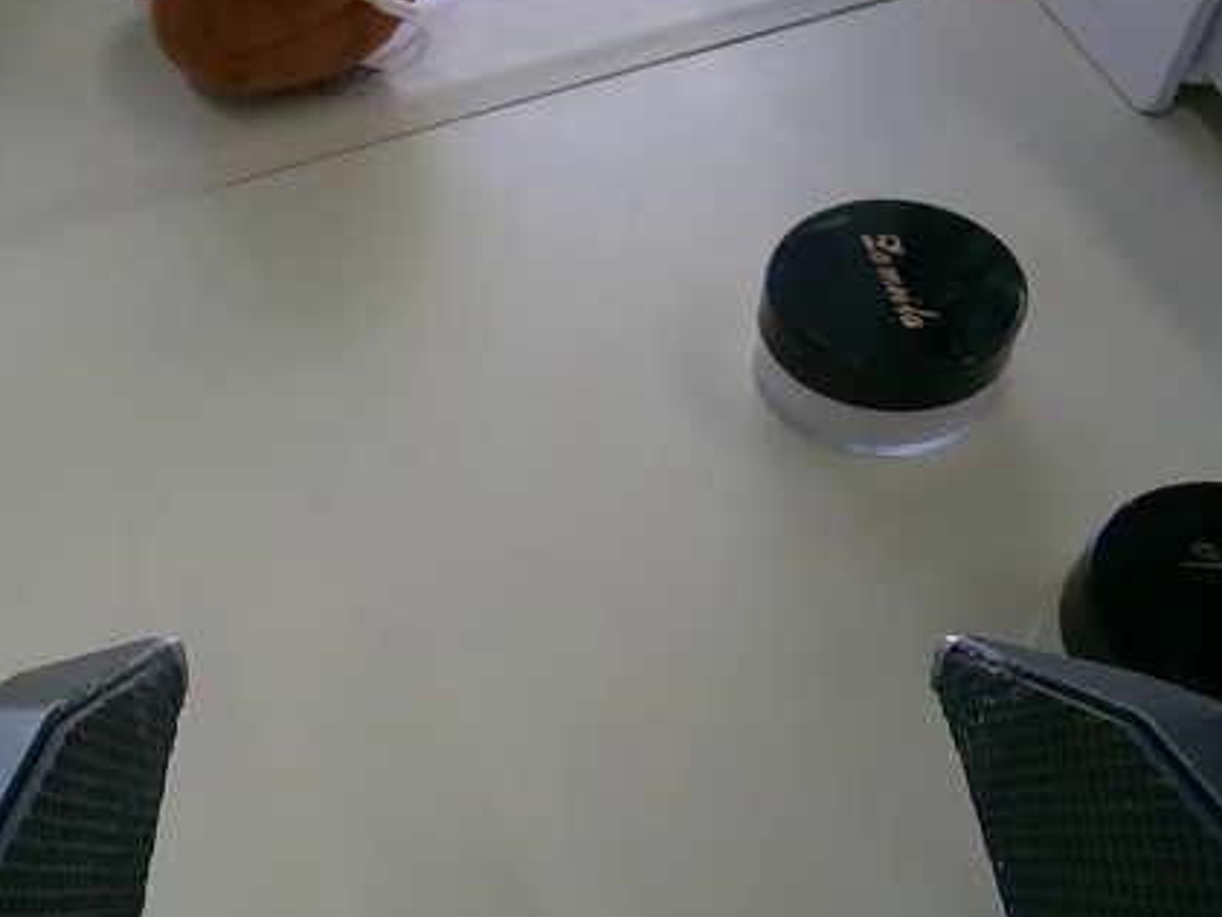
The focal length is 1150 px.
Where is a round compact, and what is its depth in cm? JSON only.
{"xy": [895, 300], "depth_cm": 23.3}
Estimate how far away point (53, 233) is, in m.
0.319
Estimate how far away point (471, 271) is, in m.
0.289
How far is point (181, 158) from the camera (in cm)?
33.2
